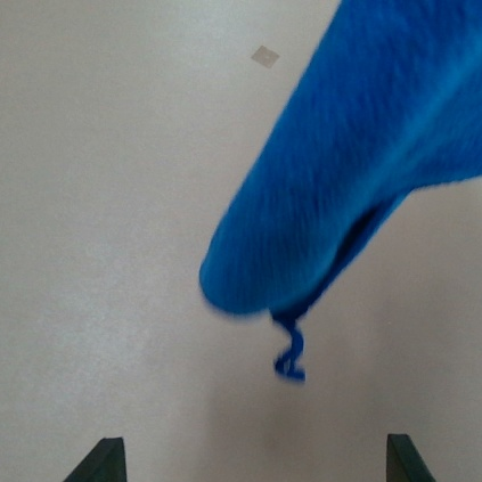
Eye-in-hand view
Would the towel located at (421, 94) be right of centre in a horizontally flipped copy of this image?
Answer: No
Would the left arm have the shorter reach to the towel located at (421, 94), if arms stood at the photo's left and right edges?
Answer: No
